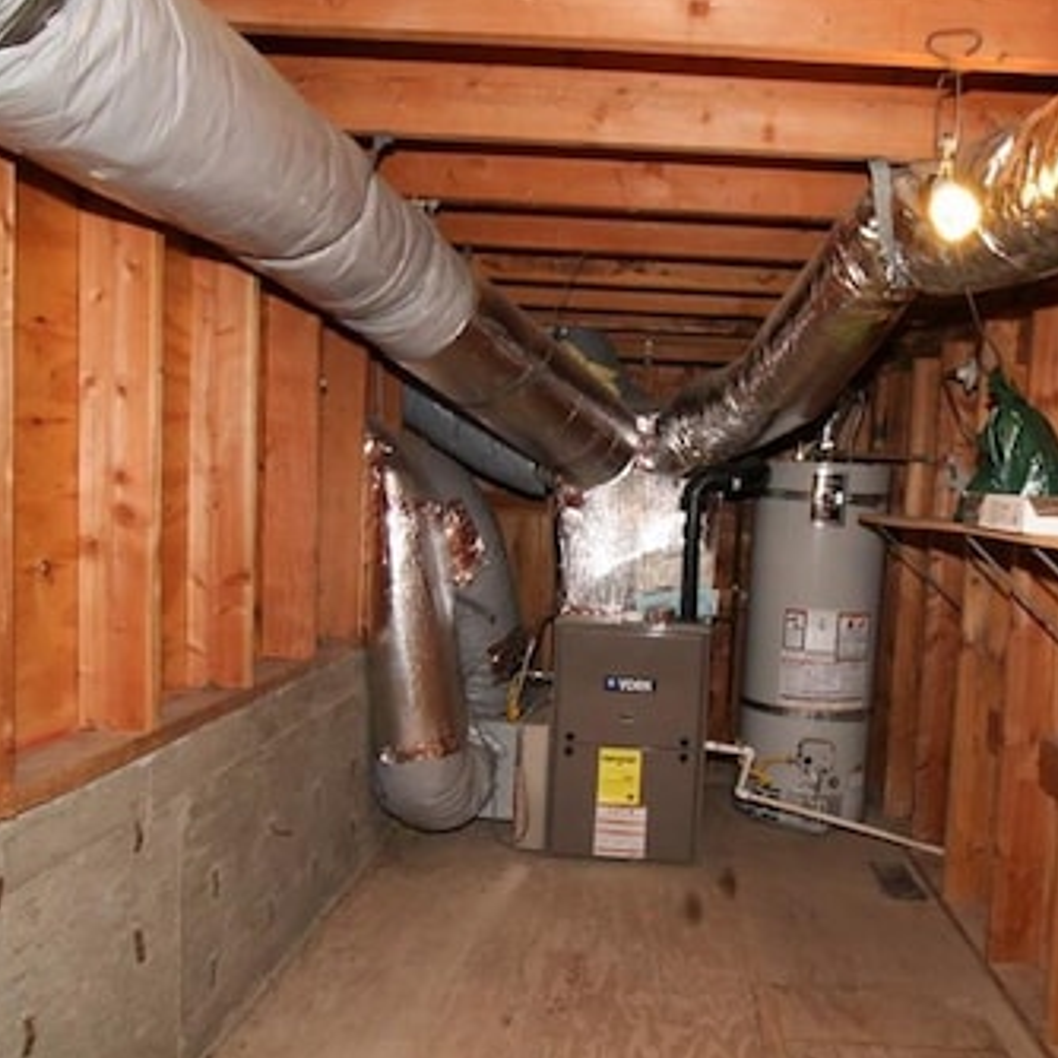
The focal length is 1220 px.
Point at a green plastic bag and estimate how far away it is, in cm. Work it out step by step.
Location: (1018, 451)
Edge pixels: (1002, 372), (1024, 495)
Size in pixels = sqrt((1024 - 1002)^2 + (495 - 372)^2) = 125 px
True size: about 22.7 cm
Depth = focal length * true size / size in pixels = 1220 * 22.7 / 125 = 221.6 cm
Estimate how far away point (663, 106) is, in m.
2.062
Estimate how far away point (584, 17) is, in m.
1.678
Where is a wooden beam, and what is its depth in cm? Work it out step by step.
Location: (638, 112)
Edge pixels: (277, 68), (1031, 112)
Size in pixels = sqrt((1031 - 277)^2 + (112 - 68)^2) = 755 px
True size: about 127.2 cm
Depth = focal length * true size / size in pixels = 1220 * 127.2 / 755 = 205.5 cm
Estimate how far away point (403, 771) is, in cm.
302.4
